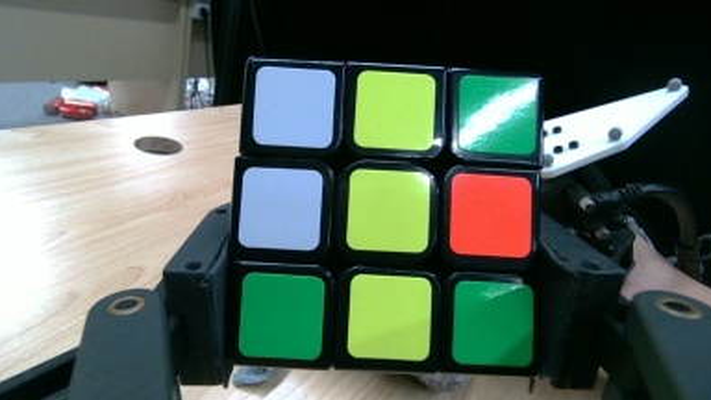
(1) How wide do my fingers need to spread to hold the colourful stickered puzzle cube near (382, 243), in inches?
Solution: I'd estimate 2.5 inches.
